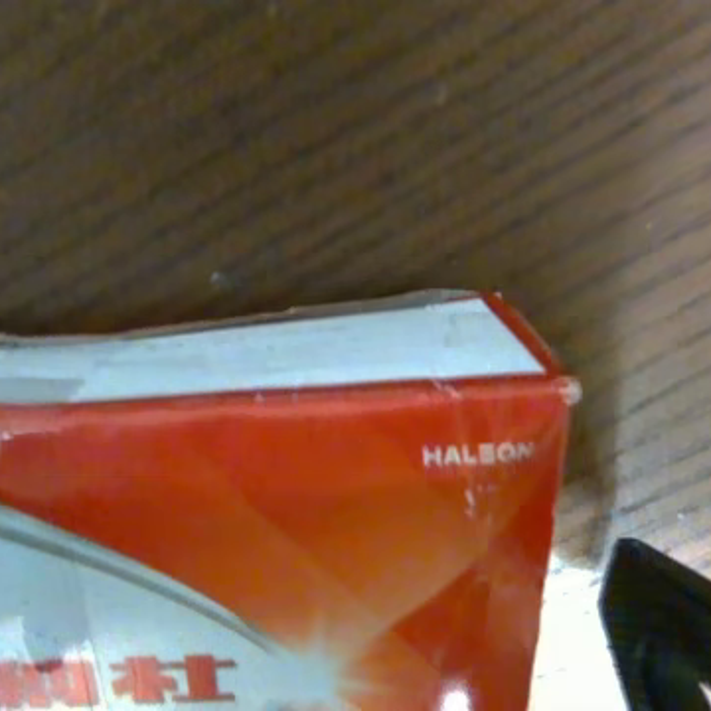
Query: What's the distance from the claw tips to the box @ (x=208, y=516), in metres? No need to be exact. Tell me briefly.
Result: From the fingertips, the distance to the box @ (x=208, y=516) comes to 0.05 m.
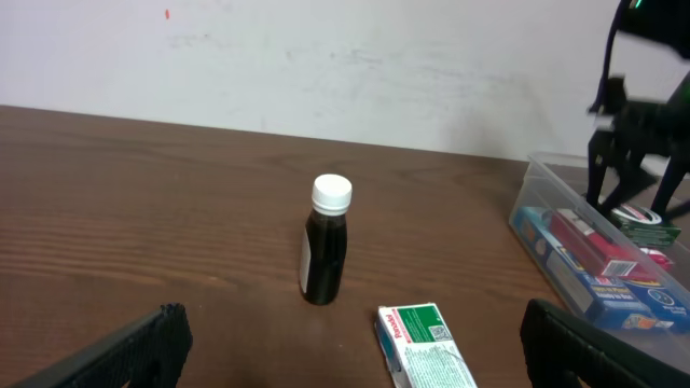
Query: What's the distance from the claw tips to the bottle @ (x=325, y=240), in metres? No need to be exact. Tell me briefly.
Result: From the fingertips, the distance to the bottle @ (x=325, y=240) comes to 0.18 m.
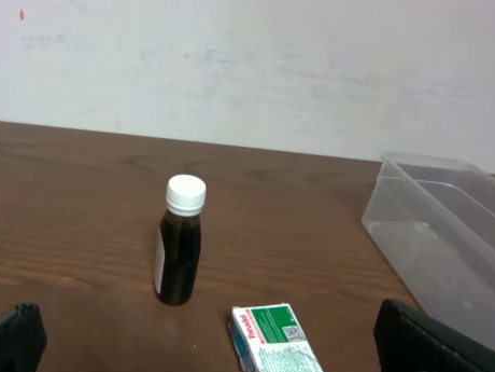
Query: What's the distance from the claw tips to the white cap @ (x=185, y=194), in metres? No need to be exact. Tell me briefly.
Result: From the fingertips, the distance to the white cap @ (x=185, y=194) comes to 0.17 m.
